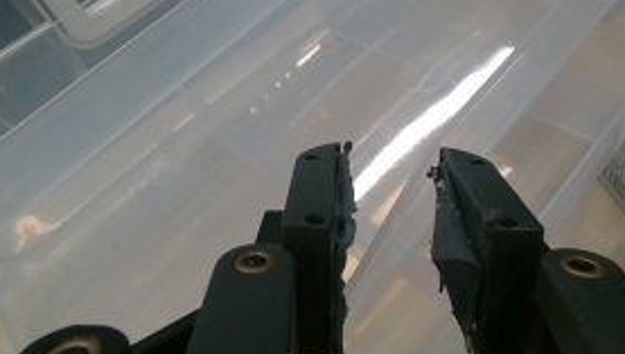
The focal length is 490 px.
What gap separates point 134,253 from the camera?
0.291m

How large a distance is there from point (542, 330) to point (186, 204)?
0.836ft

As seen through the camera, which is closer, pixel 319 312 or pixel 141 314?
pixel 319 312

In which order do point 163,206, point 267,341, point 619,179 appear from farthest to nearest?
point 163,206
point 619,179
point 267,341

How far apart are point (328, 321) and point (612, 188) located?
252mm

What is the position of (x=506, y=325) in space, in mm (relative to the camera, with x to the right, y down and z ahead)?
(32, 24, 79)

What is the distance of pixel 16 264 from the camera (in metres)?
0.302

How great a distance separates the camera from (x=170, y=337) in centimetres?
6.8

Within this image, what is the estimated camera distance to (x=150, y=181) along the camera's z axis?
1.032 ft

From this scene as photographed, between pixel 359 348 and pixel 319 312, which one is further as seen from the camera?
pixel 359 348

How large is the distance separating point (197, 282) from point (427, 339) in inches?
5.00

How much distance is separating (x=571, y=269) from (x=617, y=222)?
240 millimetres

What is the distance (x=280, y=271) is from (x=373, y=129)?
0.241 meters

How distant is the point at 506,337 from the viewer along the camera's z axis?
79 mm

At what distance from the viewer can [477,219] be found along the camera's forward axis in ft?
0.262

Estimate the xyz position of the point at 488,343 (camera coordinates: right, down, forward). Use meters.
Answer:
(0.029, 0.028, 0.080)

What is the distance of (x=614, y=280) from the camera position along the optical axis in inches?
2.56

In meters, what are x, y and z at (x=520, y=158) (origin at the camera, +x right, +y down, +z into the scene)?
(0.127, -0.011, 0.291)

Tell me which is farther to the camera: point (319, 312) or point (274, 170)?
point (274, 170)

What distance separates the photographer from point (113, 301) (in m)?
0.278

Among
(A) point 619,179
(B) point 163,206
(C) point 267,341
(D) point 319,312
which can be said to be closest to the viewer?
(C) point 267,341

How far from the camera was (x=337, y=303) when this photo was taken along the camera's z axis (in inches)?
3.22

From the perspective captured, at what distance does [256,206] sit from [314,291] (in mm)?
212
